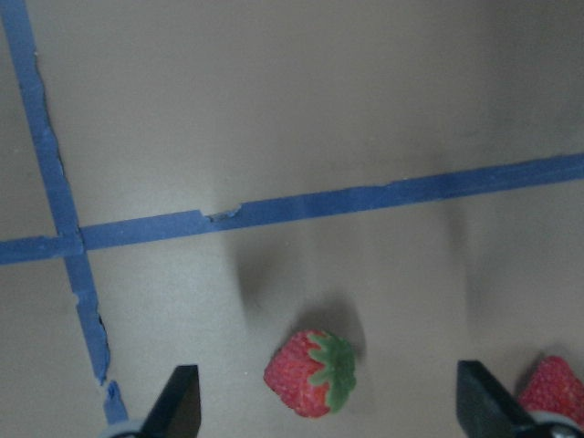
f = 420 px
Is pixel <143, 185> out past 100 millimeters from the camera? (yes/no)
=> yes
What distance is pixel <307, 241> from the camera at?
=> Looks like 171 millimeters.
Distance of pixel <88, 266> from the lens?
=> 174 millimeters or so.
